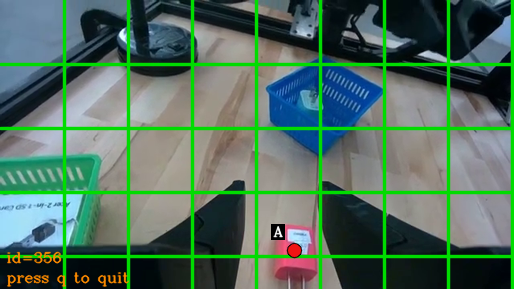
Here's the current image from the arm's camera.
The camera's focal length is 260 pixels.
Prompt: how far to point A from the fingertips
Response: I estimate 5.0 in.

